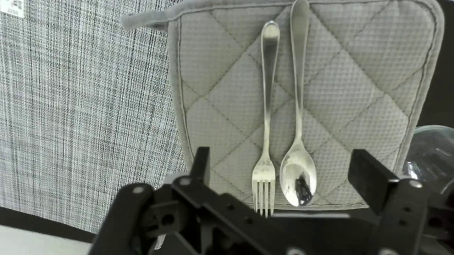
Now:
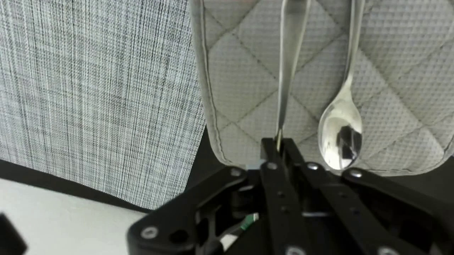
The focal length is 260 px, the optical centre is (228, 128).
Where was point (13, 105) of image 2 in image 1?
[6, 150]
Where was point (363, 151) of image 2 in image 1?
[320, 189]
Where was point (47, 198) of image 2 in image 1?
[32, 240]
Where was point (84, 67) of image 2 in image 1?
[77, 116]
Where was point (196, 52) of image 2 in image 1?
[176, 111]
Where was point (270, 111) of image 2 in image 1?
[239, 157]
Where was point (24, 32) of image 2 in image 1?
[22, 87]
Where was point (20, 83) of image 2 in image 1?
[14, 130]
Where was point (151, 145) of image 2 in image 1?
hidden
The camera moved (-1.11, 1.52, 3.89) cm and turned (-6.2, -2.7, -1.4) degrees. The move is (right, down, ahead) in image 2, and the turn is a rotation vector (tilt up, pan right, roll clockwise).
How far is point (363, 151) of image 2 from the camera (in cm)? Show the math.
Match in image 1: (320, 189)
Lens distortion: small
Without the rotation = (320, 189) rotated by (6.2, 2.7, 1.4) degrees = (331, 163)
Disparity in x = 331 - 363 = -32 px
Pixels from centre = 331 - 228 = 103 px
Depth = (focal length * move right - pixels from centre * move ahead) / disparity = (260 * (-1.11) - 103 * 3.89) / (-32) = (-288.6 - 400.67) / (-32) = -689.27 / (-32) = 21.5 cm
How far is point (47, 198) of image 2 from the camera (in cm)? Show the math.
Match in image 1: (32, 240)
Lens distortion: small
Without the rotation = (32, 240) rotated by (6.2, 2.7, 1.4) degrees = (55, 201)
Disparity in x = 55 - 47 = 8 px, too small to triangulate
Depth ≈ 46.0 cm
